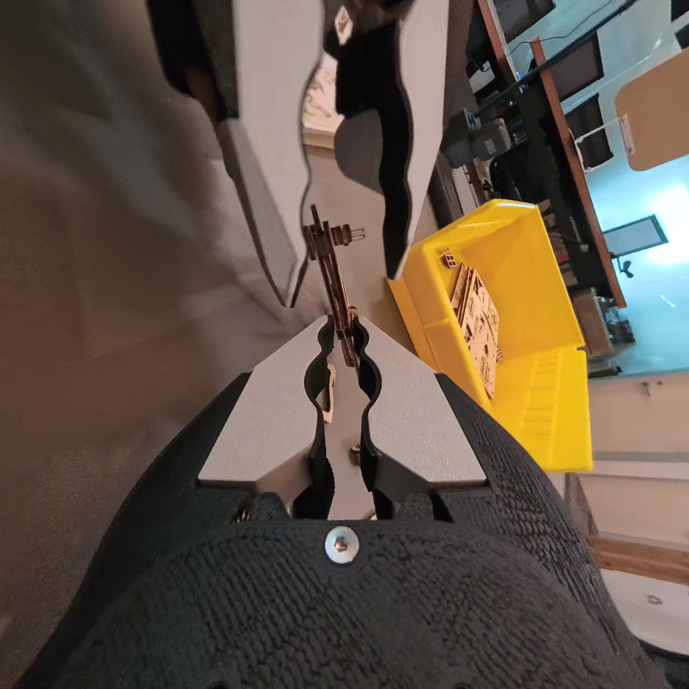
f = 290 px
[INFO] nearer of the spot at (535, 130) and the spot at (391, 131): The spot at (391, 131).
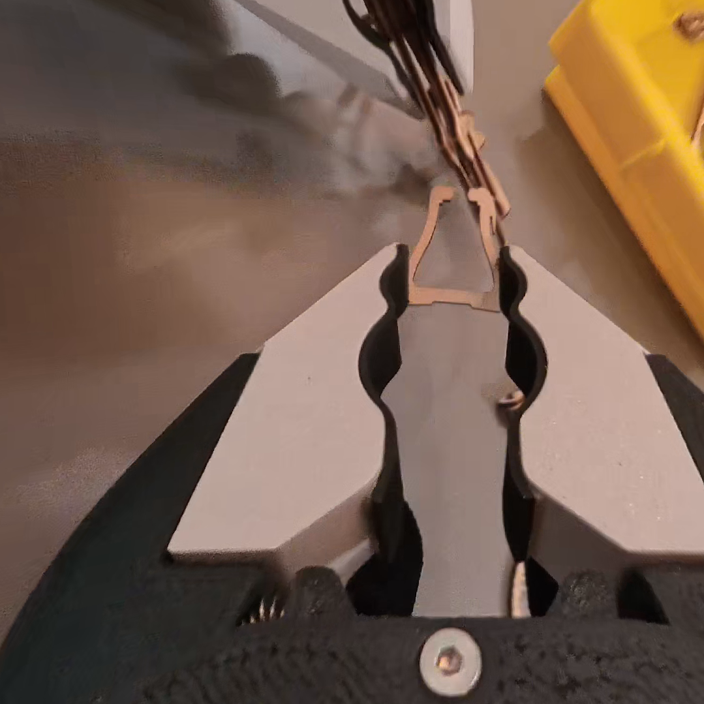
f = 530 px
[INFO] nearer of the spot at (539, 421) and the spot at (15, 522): The spot at (539, 421).
